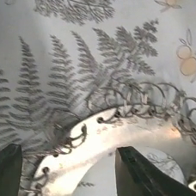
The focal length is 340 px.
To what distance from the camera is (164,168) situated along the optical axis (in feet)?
0.754

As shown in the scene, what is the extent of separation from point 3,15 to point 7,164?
97 millimetres

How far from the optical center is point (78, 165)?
207 mm

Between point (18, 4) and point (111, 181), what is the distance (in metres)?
0.124

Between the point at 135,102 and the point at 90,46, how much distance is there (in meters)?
0.046

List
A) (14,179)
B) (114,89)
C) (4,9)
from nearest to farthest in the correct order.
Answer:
1. (14,179)
2. (4,9)
3. (114,89)

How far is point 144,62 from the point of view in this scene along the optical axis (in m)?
0.212

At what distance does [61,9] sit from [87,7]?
1.5 centimetres

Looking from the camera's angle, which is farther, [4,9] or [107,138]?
[107,138]

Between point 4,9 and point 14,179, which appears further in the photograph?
point 4,9

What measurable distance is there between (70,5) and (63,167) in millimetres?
96

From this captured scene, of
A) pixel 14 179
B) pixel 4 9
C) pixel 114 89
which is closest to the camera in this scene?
pixel 14 179

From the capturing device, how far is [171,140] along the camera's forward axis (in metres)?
0.225

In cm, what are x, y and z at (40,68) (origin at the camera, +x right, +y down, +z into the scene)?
(-3.4, -1.7, 19.4)

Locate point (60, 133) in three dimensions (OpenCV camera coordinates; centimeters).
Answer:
(-2.3, 2.2, 20.4)

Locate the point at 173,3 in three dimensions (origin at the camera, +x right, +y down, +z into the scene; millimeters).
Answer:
(46, -57, 210)

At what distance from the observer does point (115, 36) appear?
20.4cm

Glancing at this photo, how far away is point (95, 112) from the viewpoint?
8.16 inches

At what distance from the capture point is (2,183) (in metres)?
0.112

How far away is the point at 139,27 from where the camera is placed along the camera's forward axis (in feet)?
0.679

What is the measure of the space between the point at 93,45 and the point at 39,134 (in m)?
0.063

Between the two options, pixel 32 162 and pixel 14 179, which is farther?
pixel 32 162

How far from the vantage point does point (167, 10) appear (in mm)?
210
